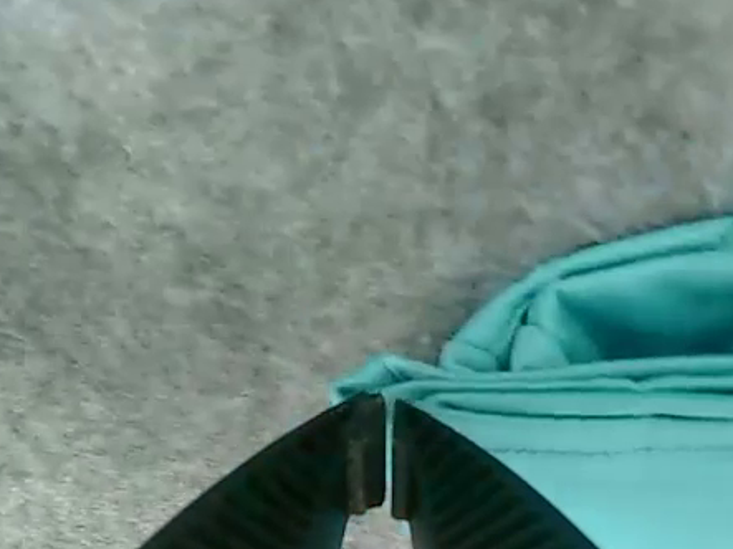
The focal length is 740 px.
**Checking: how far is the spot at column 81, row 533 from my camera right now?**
20 centimeters

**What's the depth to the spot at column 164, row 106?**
12 centimeters

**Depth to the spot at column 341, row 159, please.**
12 centimeters

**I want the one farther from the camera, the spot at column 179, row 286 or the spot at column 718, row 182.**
the spot at column 179, row 286

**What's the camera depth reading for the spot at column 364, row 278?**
14 centimeters

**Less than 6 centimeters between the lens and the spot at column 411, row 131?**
nope

